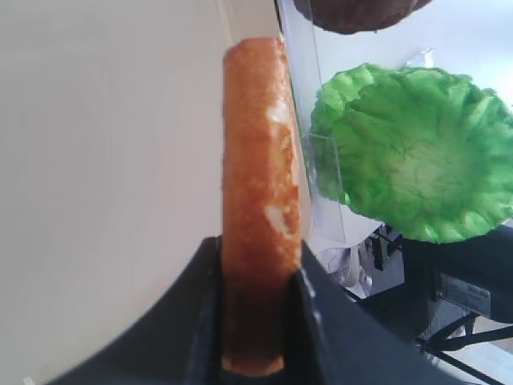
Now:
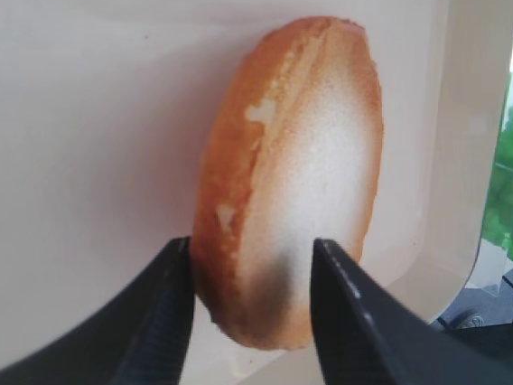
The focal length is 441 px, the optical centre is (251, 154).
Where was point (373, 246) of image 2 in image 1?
hidden
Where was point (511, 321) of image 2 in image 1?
[403, 282]
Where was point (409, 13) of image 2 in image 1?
[201, 26]
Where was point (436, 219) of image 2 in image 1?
hidden
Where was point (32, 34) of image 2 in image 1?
out of view
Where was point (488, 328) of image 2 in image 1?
[385, 292]
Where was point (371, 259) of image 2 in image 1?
hidden
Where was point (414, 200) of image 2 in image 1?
hidden
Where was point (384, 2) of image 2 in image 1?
[175, 19]
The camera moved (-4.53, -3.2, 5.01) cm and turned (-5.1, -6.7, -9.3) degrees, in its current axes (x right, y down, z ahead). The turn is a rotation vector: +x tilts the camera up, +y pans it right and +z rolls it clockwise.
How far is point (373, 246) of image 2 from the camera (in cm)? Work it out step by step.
Match in image 1: hidden, so can't triangulate
Depth by eye ≈ 21.2 cm
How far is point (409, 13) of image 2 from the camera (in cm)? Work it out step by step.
Match in image 1: (201, 26)
Lens distortion: small
With the camera's turn undone = (201, 26) rotated by (5.1, 6.7, 9.3) degrees = (277, -20)
Shift in x = 277 − 409 = -132 px
Pixels from centre = 277 − 251 = 26 px
Depth = (focal length × move right − pixels from centre × move ahead) ÷ shift = (441 × (-4.53) − 26 × 5.01) ÷ (-132) = (-1997.73 − 130.26) ÷ (-132) = -2127.99 ÷ (-132) = 16.1 cm
